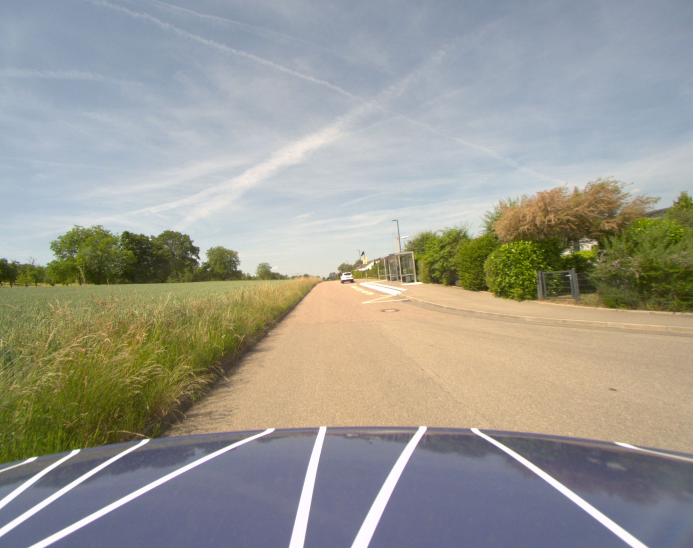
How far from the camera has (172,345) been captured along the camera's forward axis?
4.25 m

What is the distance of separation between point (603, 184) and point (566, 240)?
7.36 ft

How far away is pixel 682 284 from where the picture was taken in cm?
902

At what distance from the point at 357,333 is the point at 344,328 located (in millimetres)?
976

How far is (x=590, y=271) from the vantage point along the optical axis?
12262 millimetres

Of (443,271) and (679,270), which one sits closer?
(679,270)

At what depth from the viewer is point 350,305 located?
15.6 meters

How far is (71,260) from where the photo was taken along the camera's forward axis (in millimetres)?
56331

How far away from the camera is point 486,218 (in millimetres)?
16848

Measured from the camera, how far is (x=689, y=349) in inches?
255

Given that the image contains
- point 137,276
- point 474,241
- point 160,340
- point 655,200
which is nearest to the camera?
point 160,340

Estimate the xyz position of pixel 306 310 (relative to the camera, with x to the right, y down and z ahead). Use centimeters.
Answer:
(-207, 184, 1455)

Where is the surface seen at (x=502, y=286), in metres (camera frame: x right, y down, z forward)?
(6.30, 0.55, 12.69)

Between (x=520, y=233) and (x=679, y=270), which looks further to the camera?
(x=520, y=233)

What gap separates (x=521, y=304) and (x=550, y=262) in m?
1.92

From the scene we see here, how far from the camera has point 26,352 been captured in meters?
2.83

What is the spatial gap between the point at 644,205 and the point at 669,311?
4.43 meters

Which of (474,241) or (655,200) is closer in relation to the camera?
(655,200)

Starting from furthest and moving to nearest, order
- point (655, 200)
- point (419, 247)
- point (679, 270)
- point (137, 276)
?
point (137, 276) > point (419, 247) > point (655, 200) > point (679, 270)

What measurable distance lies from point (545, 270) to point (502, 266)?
4.63 feet

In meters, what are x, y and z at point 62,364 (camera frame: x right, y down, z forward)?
(-2.75, 0.88, 2.62)

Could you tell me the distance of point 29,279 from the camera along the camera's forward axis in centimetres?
6222

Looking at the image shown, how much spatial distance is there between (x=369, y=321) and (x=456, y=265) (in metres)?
8.76
